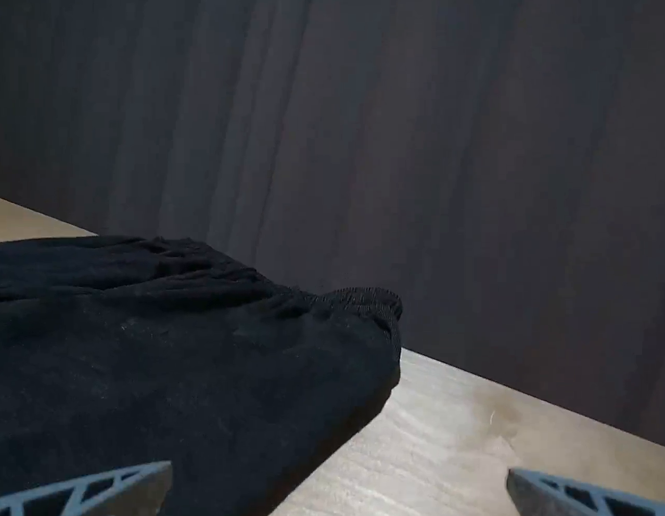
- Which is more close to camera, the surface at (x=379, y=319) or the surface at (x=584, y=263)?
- The surface at (x=379, y=319).
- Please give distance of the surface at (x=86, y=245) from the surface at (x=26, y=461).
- 37.6 cm.
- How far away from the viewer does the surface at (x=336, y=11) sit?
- 121.3 cm.
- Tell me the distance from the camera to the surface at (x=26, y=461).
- 18.3 cm.
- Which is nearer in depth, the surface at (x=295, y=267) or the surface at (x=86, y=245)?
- The surface at (x=86, y=245).
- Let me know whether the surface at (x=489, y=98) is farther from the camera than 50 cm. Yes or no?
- Yes.
